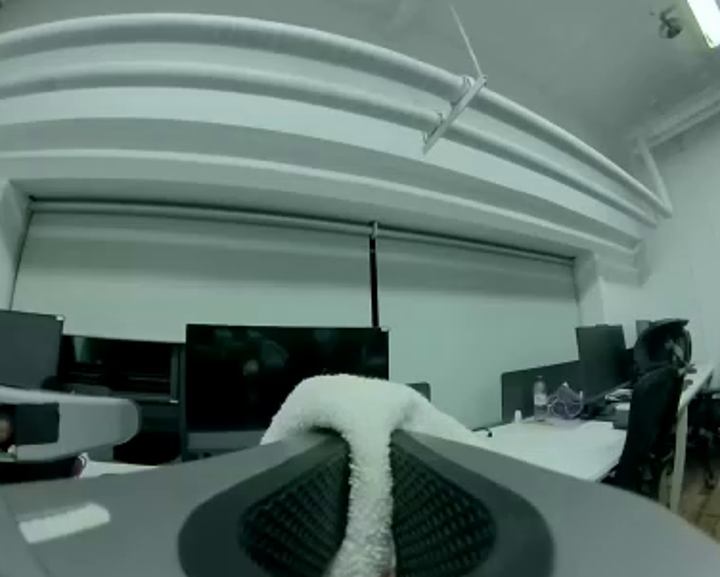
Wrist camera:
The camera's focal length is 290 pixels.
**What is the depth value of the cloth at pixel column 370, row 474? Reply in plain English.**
From where the picture was taken, the cloth at pixel column 370, row 474 is about 0.095m away.

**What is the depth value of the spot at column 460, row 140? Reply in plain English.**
From where the picture was taken, the spot at column 460, row 140 is about 0.966m away.

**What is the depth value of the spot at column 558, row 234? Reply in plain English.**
From where the picture was taken, the spot at column 558, row 234 is about 1.448m away.

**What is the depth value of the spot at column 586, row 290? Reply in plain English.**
From where the picture was taken, the spot at column 586, row 290 is about 1.557m away.

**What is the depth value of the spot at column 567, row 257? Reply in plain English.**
From where the picture was taken, the spot at column 567, row 257 is about 1.642m away.

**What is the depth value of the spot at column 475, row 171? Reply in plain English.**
From where the picture was taken, the spot at column 475, row 171 is about 1.192m away.

